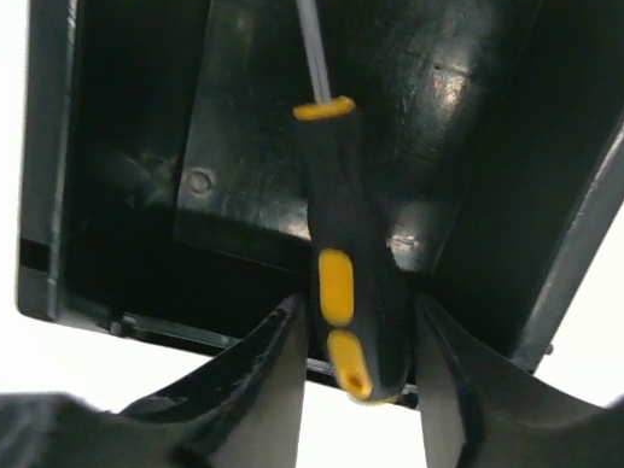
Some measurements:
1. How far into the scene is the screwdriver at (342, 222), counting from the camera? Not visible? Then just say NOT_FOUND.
12.9 centimeters
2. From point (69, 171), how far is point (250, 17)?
8.1 centimeters
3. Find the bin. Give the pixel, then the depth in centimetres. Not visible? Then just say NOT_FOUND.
(108, 130), 12.6 centimeters
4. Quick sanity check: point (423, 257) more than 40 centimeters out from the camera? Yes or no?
no
